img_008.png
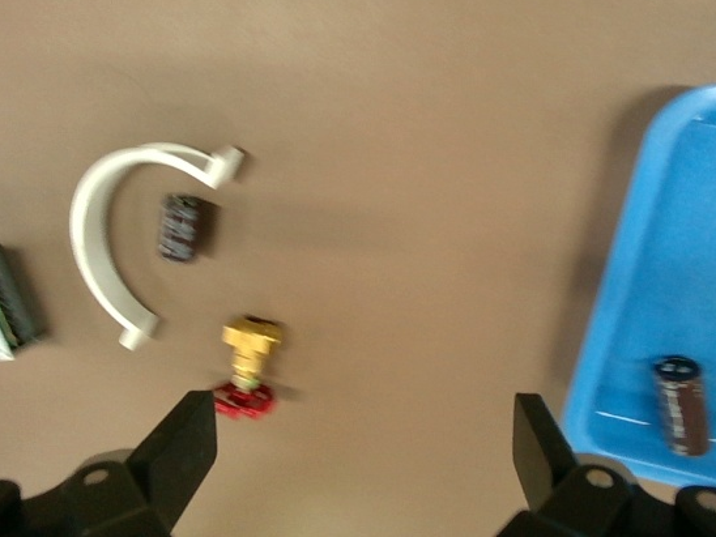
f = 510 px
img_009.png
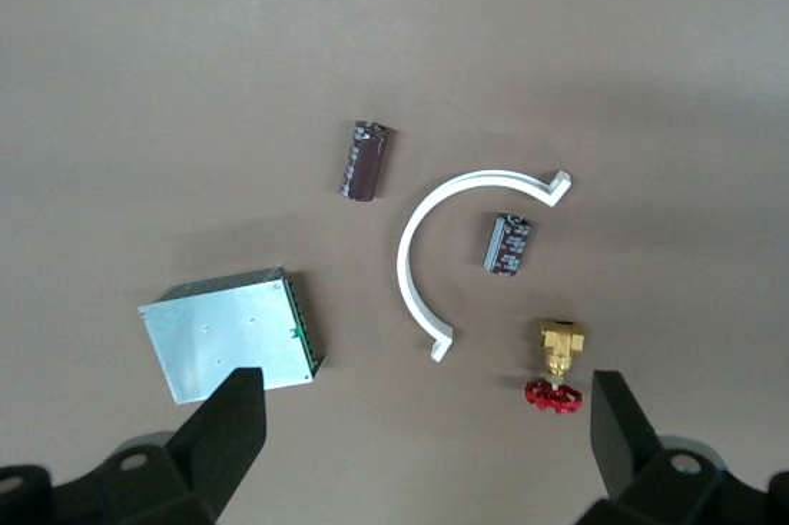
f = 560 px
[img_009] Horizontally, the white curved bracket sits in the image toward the right.
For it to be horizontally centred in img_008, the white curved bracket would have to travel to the right.
